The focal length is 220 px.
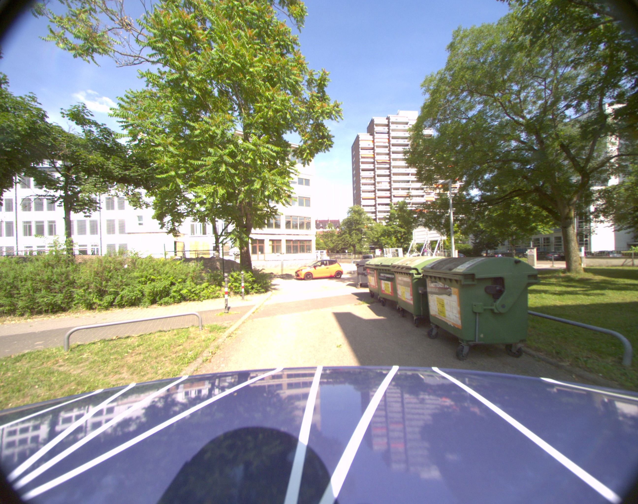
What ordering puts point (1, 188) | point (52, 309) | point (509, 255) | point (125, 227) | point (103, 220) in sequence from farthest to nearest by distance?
1. point (509, 255)
2. point (103, 220)
3. point (125, 227)
4. point (1, 188)
5. point (52, 309)

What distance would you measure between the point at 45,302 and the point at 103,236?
43.8m

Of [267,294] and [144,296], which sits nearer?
[144,296]

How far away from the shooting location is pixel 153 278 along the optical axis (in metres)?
7.97

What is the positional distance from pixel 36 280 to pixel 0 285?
1.93 feet

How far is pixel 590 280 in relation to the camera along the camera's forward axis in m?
10.0

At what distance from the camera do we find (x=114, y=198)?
8.05 m

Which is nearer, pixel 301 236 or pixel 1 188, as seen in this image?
pixel 1 188

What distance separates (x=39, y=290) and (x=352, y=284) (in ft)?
40.5

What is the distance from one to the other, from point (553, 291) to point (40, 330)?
15.7m

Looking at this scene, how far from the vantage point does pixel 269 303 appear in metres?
8.42

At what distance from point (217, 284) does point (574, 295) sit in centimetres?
1258

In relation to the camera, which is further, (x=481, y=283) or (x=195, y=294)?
(x=195, y=294)

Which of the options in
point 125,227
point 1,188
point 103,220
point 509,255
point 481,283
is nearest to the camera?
point 481,283

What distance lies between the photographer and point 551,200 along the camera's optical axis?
459 inches

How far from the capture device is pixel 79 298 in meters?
6.46

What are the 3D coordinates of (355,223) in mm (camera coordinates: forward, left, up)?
(50944, -7987, 7127)

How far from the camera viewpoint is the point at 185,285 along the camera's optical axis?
26.7ft

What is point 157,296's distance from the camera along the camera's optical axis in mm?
7260

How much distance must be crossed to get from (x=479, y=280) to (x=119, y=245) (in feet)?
169

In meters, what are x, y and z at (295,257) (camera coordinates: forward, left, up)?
(39.08, 4.39, -0.59)

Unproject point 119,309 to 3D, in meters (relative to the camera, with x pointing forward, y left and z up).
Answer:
(7.14, 6.40, -1.76)

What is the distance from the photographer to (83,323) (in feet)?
20.1
